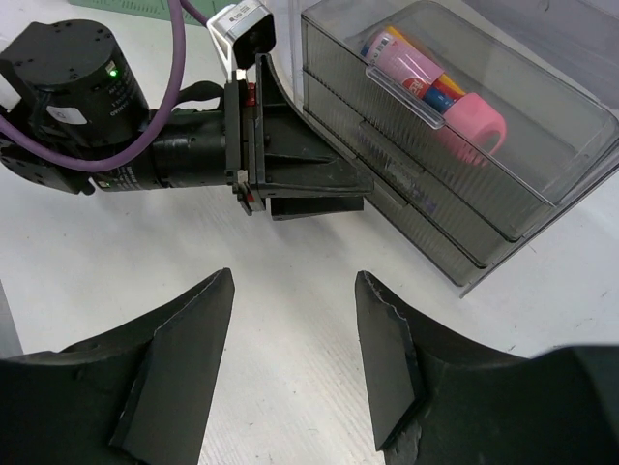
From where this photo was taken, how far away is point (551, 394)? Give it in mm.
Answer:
Depth: 36 mm.
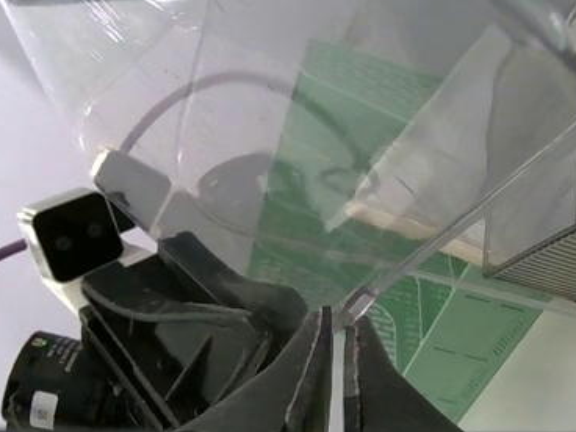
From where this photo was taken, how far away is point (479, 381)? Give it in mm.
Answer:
Depth: 626 mm.
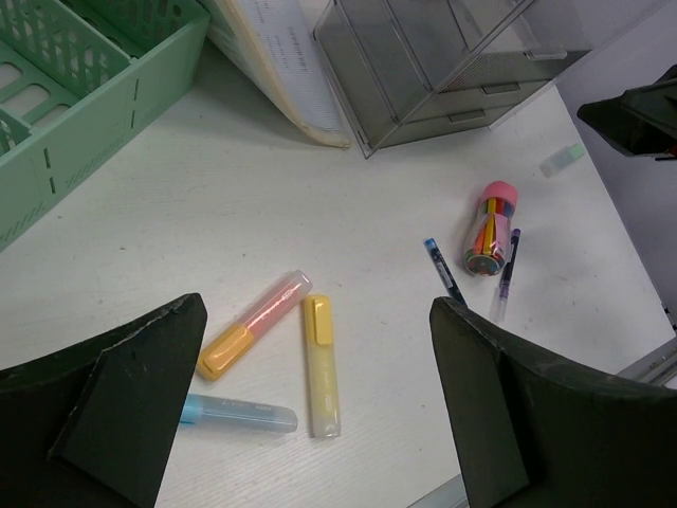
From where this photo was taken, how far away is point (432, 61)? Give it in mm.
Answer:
Depth: 362 mm.
